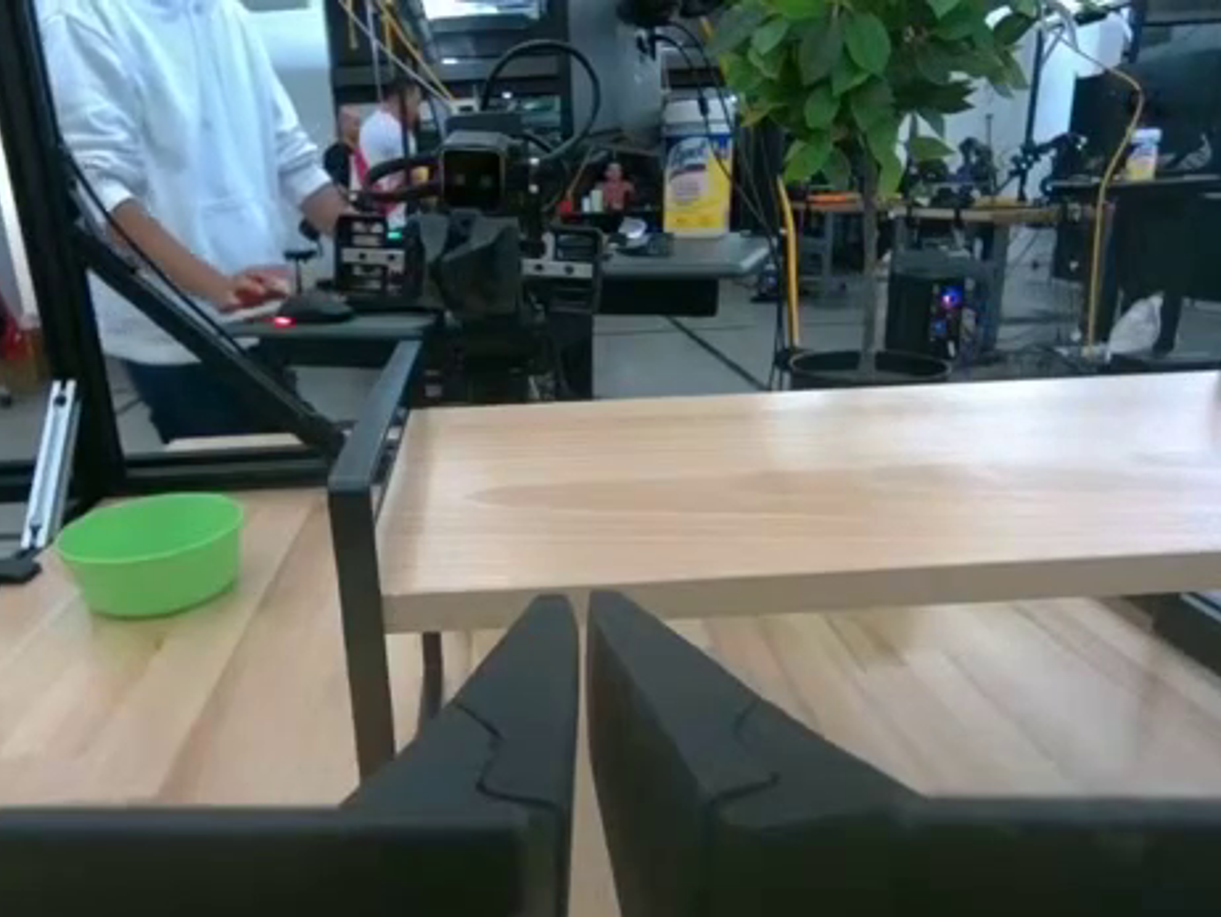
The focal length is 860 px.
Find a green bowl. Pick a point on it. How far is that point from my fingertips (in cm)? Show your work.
Where the fingertips would meet: at (584, 628), depth ≈ 10.9 cm
Green bowl: at (133, 582), depth ≈ 52.1 cm
Forward = object depth - fingertip depth = 52.1 - 10.9 = 41.2 cm
Right of the fingertips ≈ -23.4 cm
Down from the fingertips ≈ 4.2 cm
Straight-line distance = √(forward² + right² + down²) = √(41.2² + (-23.4)² + 4.2²) = 47.6 cm
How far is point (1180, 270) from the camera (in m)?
3.999
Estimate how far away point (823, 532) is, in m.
0.252
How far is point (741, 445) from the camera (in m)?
0.346
